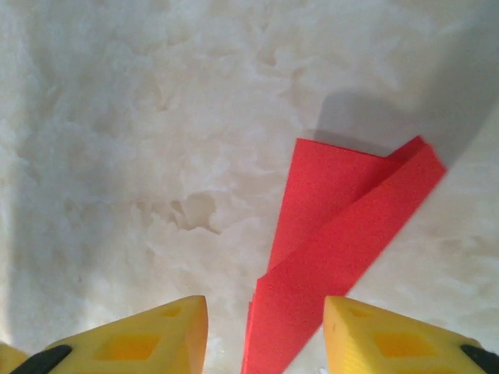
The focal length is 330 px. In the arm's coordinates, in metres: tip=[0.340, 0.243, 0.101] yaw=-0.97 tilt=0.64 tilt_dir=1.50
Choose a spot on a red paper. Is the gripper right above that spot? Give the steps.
Red paper: pixel (349, 200)
Where the gripper would land: (344, 251)
Error right in the picture ≈ -0.002 m
Error up in the picture ≈ 0.024 m
Picture right, in the arm's axes = (cos(yaw), sin(yaw)) = (cos(-0.97), sin(-0.97)) = (0.565, -0.825)
Picture up, in the arm's axes = (-sin(yaw), cos(yaw)) = (0.825, 0.565)
Move = error right × picture right + error up × picture up = -0.002 × (0.565, -0.825) + 0.024 × (0.825, 0.565) = (0.019, 0.015) m
Goal = tip + move = (0.340, 0.243) + (0.019, 0.015) = (0.359, 0.258) m
Length of the move = √(0.019² + 0.015²) = 0.024 m
Lined up (within 0.02 m)? 0.024 ≥ 0.02, so no
